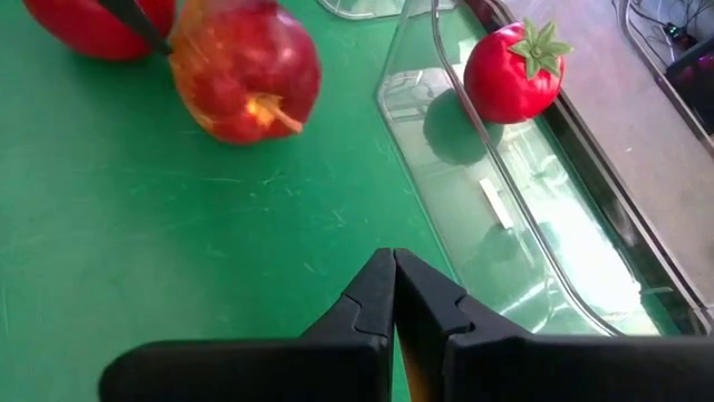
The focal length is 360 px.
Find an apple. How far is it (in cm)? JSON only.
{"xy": [243, 60], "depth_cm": 16.2}
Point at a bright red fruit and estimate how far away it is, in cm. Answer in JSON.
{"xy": [514, 70], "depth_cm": 23.6}
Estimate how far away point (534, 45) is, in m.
0.238
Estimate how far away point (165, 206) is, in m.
0.191
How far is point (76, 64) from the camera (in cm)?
20.5
